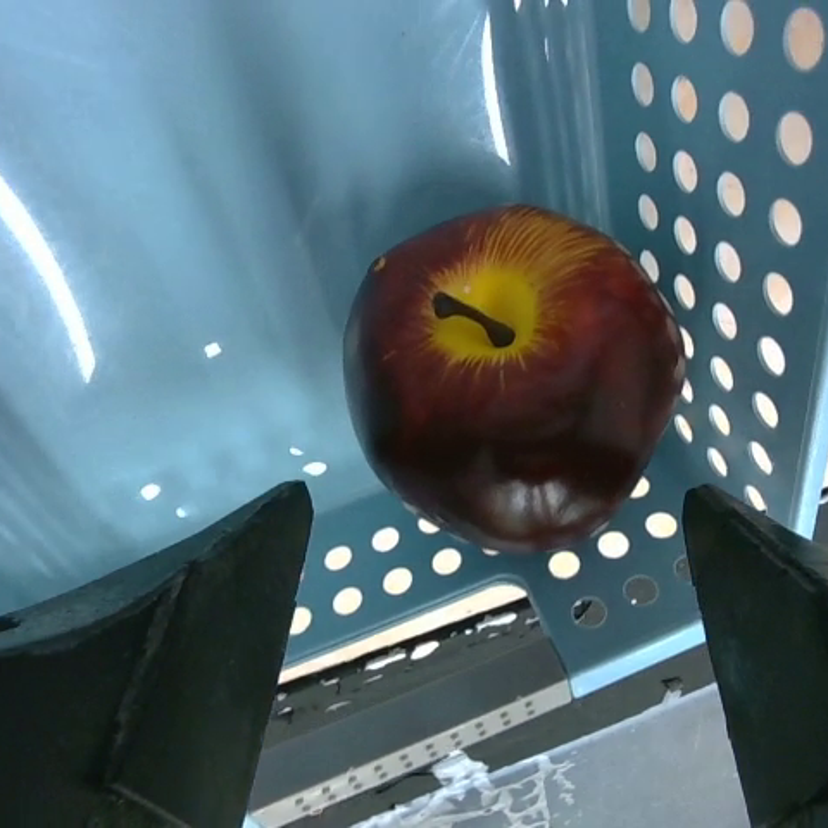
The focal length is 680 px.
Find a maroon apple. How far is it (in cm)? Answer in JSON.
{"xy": [511, 371], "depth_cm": 12.6}
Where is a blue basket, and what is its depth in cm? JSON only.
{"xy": [796, 259], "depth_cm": 11.9}
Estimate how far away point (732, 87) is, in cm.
11.8
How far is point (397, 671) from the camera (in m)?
0.274
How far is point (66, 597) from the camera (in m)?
0.087
